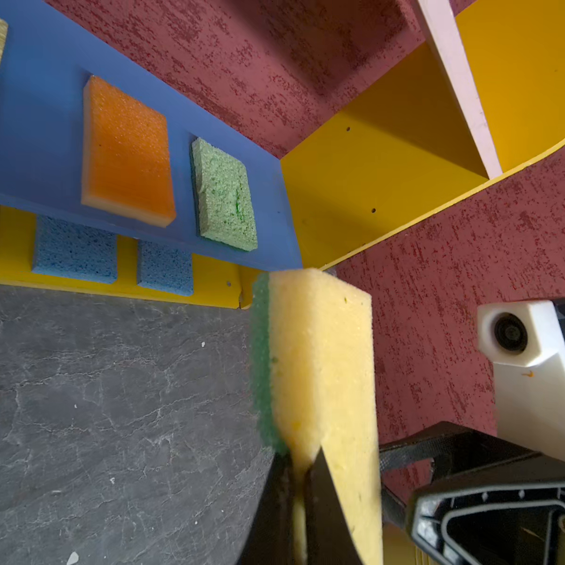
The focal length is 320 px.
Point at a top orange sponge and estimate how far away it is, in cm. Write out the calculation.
Location: (127, 183)
Edge pixels: (83, 150), (168, 152)
Span in pixels = √((168 − 83)² + (152 − 150)²) = 85 px
Physical span ≈ 7.3 cm
Depth = focal length × physical span ÷ span in pixels = 320 × 7.3 ÷ 85 = 27.5 cm
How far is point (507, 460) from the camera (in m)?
0.151
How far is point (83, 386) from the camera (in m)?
0.333
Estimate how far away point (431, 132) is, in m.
0.380
